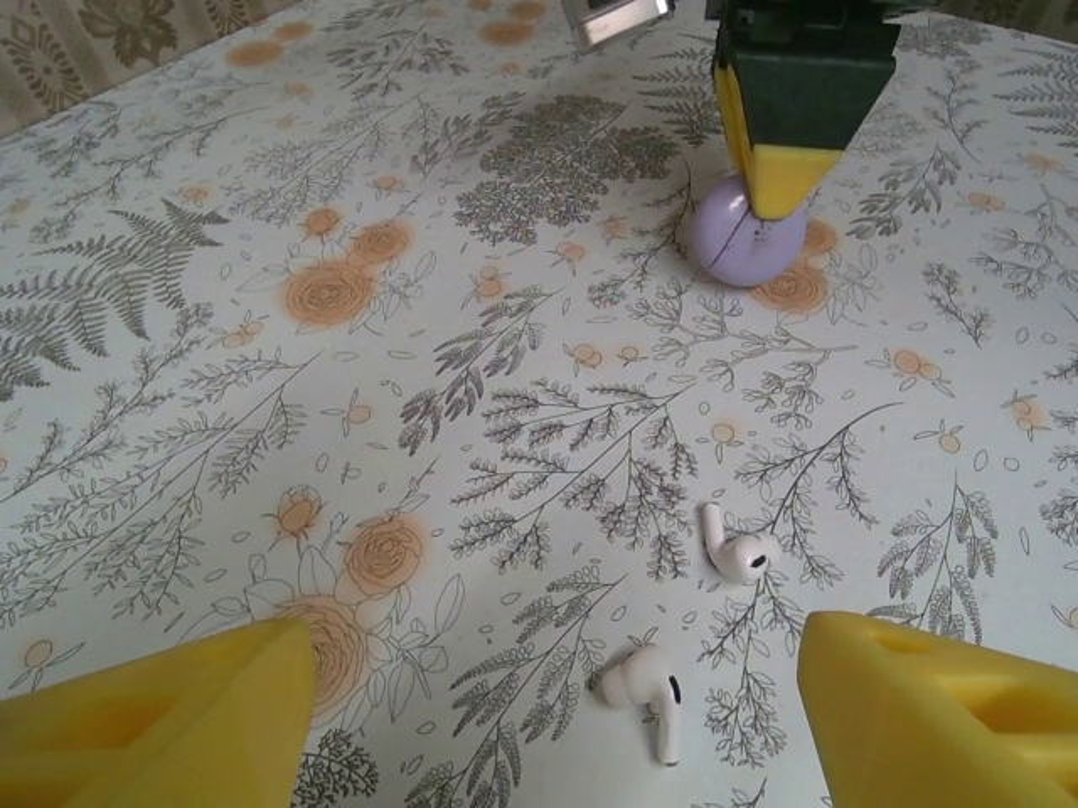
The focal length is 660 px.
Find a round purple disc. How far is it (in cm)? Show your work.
Pixel: (747, 251)
Edges: (696, 212), (793, 257)
Span in the image = √((793 − 696)² + (257 − 212)²) = 107 px
Real span ≈ 5.0 cm
Depth = focal length × real span / span in the image = 660 × 5.0 / 107 = 30.8 cm
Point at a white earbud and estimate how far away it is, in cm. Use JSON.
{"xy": [645, 680], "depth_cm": 19.5}
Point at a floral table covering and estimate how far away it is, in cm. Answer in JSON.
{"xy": [376, 361], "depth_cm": 28.9}
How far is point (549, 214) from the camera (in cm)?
34.8
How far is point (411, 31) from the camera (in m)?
0.483
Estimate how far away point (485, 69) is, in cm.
44.6
